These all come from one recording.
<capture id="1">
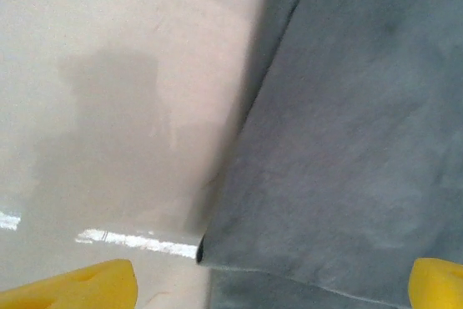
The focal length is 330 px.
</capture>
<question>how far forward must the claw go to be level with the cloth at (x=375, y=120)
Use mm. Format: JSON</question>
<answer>{"result_mm": 97}</answer>
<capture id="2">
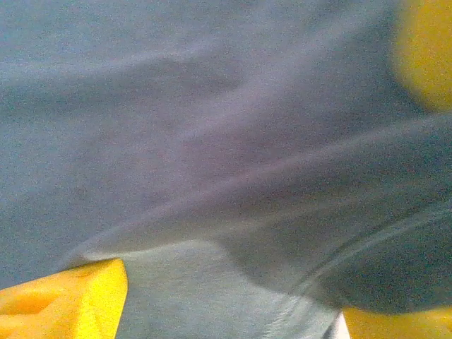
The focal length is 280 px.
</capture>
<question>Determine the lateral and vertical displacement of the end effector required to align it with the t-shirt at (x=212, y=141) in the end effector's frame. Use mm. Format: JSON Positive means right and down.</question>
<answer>{"right_mm": -10, "down_mm": -21}</answer>
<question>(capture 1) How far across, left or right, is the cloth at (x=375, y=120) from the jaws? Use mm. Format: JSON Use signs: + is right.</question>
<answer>{"right_mm": 56}</answer>
